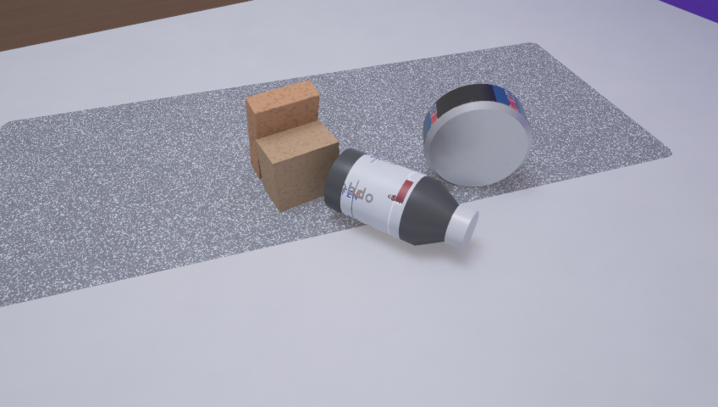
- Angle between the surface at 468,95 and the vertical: 73 deg
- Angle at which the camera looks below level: 43 deg
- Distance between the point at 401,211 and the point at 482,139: 10 centimeters
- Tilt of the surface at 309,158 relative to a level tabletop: 90 deg
